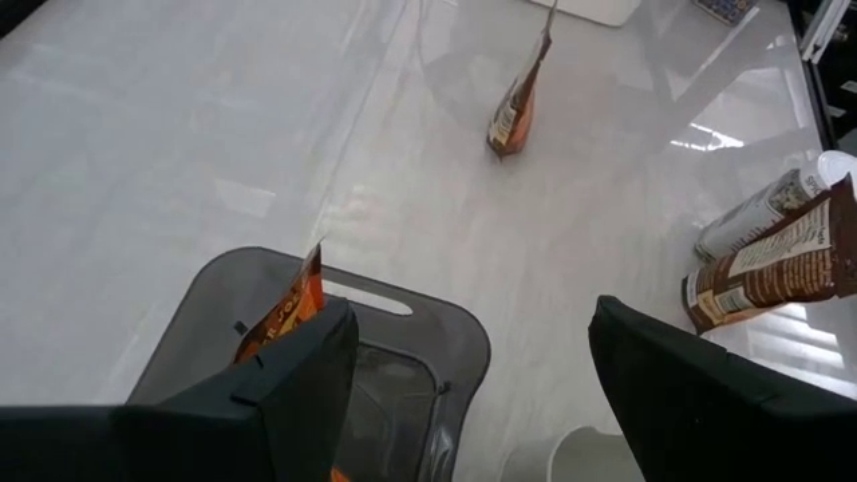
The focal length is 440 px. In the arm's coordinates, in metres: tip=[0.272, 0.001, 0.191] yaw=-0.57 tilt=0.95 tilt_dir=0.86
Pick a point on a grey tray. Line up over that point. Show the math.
Grey tray: pixel (401, 350)
Spot straight below the gripper: (395, 441)
Offset right in the picture ≈ 0.001 m
Offset up in the picture ≈ 0.053 m
Picture right, in the arm's axes = (cos(yaw), sin(yaw)) = (cos(-0.57), sin(-0.57)) = (0.842, -0.540)
Picture up, in the arm's axes = (-sin(yaw), cos(yaw)) = (0.540, 0.842)
Move = offset right × picture right + offset up × picture up = 0.001 × (0.842, -0.540) + 0.053 × (0.540, 0.842) = (0.029, 0.044) m
Goal = tip + move = (0.272, 0.001) + (0.029, 0.044) = (0.301, 0.045) m
Distance to move = √(0.029² + 0.044²) = 0.053 m
Lined up to begin with (within 0.02 m)? 0.053 ≥ 0.02, so no
